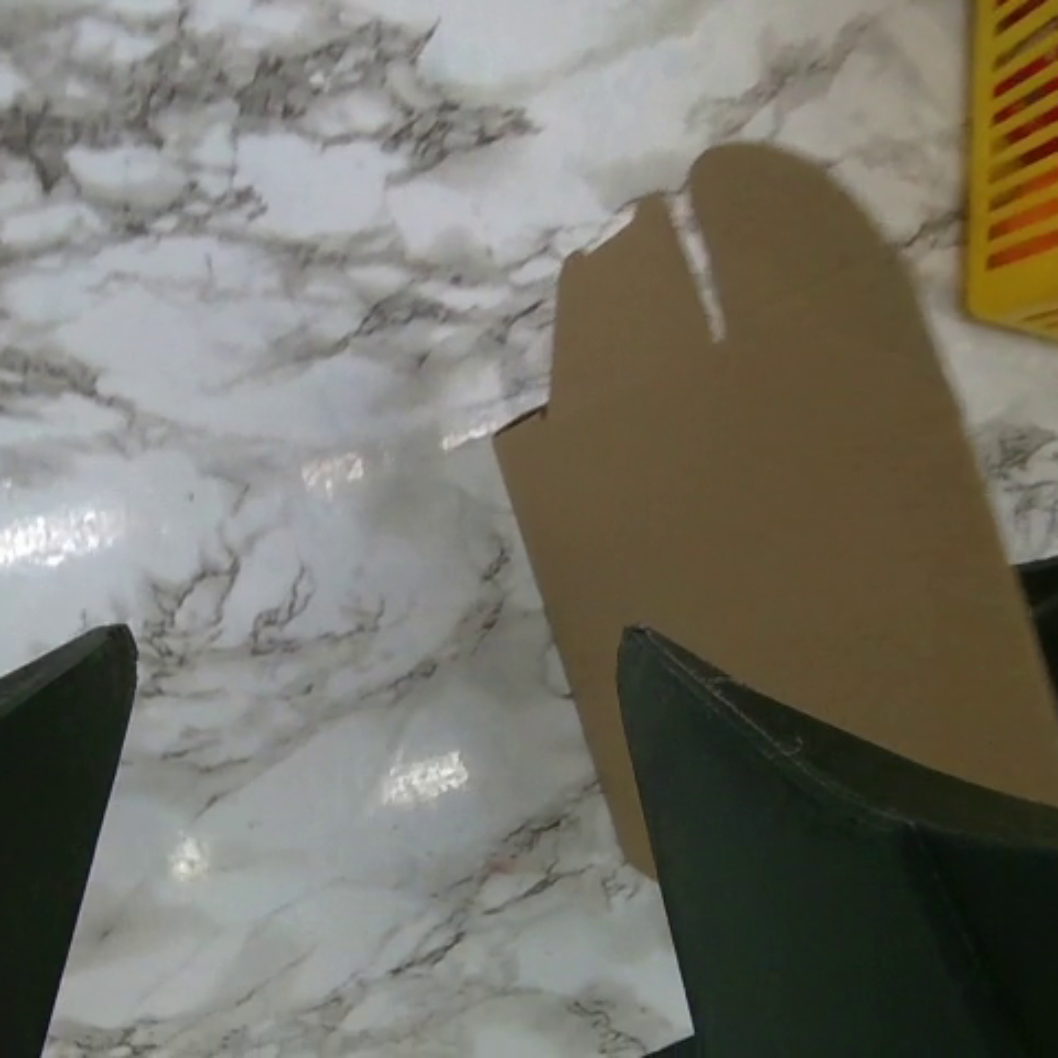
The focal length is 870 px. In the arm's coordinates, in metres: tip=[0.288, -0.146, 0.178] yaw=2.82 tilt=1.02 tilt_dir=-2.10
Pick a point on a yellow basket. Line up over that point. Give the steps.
Yellow basket: at (1037, 221)
Going straight down, the gripper lands at: (246, 642)
Error right in the image ≈ 0.332 m
Error up in the image ≈ 0.181 m
Image right, in the arm's axes = (cos(yaw), sin(yaw)) = (cos(2.82), sin(2.82)) = (-0.949, 0.316)
Image up, in the arm's axes = (-sin(yaw), cos(yaw)) = (-0.316, -0.949)
Move = error right × image right + error up × image up = 0.332 × (-0.949, 0.316) + 0.181 × (-0.316, -0.949) = (-0.372, -0.067) m
Goal = tip + move = (0.288, -0.146) + (-0.372, -0.067) = (-0.084, -0.213) m
Distance to move = √((-0.372)² + (-0.067)²) = 0.378 m
Lined up before moving (within 0.02 m)? 0.378 ≥ 0.02, so no
